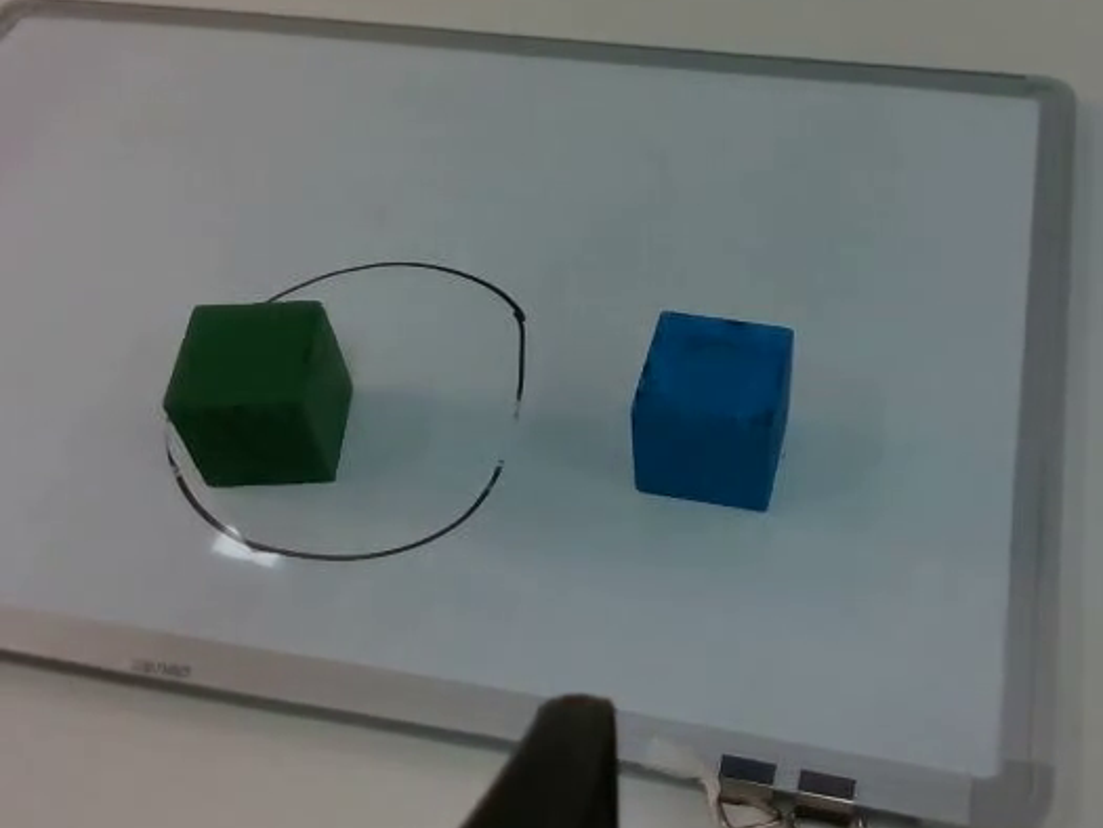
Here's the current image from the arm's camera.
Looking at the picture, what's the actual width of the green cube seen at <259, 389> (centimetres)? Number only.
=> 7.1
